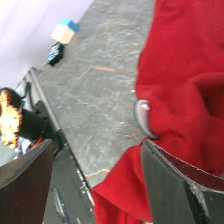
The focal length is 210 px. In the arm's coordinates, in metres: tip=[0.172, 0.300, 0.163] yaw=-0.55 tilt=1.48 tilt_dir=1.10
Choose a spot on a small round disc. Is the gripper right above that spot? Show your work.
Small round disc: at (142, 116)
Spot straight below the gripper: (182, 186)
Error right in the picture ≈ 0.013 m, after correcting for the viewing angle (in raw pixels, the point is left of the landing spot)
Error up in the picture ≈ 0.042 m
Picture right, in the arm's axes = (cos(yaw), sin(yaw)) = (cos(-0.55), sin(-0.55)) = (0.853, -0.523)
Picture up, in the arm's axes = (-sin(yaw), cos(yaw)) = (0.523, 0.853)
Move = error right × picture right + error up × picture up = 0.013 × (0.853, -0.523) + 0.042 × (0.523, 0.853) = (0.033, 0.029) m
Target = tip + move = (0.172, 0.300) + (0.033, 0.029) = (0.205, 0.329) m
Length of the move = √(0.033² + 0.029²) = 0.044 m
Lined up (within 0.02 m)? 0.044 ≥ 0.02, so no
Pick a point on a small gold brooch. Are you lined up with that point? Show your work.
Small gold brooch: at (8, 121)
Spot straight below the gripper: (182, 186)
Error right in the picture ≈ -0.058 m
Error up in the picture ≈ 0.023 m
Picture right, in the arm's axes = (cos(yaw), sin(yaw)) = (cos(-0.55), sin(-0.55)) = (0.853, -0.523)
Picture up, in the arm's axes = (-sin(yaw), cos(yaw)) = (0.523, 0.853)
Move = error right × picture right + error up × picture up = -0.058 × (0.853, -0.523) + 0.023 × (0.523, 0.853) = (-0.037, 0.050) m
Target = tip + move = (0.172, 0.300) + (-0.037, 0.050) = (0.135, 0.350) m
Length of the move = √((-0.037)² + 0.050²) = 0.062 m
Lined up (within 0.02 m)? 0.062 ≥ 0.02, so no
